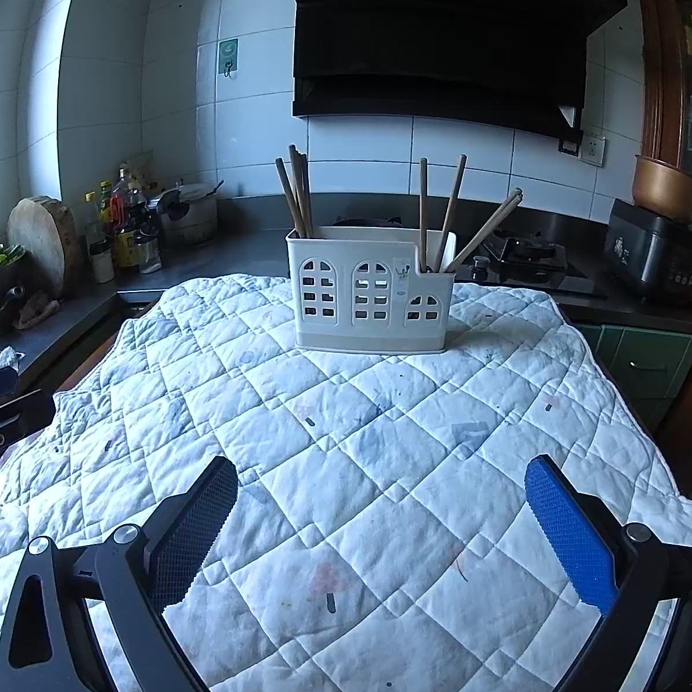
Where would the black appliance at <655, 256> land, bottom or top, once the image is given a quarter-turn counterclockwise? top
If x-coordinates increased from the right edge toward the left edge, would the gas stove at <507, 258> have a higher x-coordinate than the black appliance at <655, 256>? yes
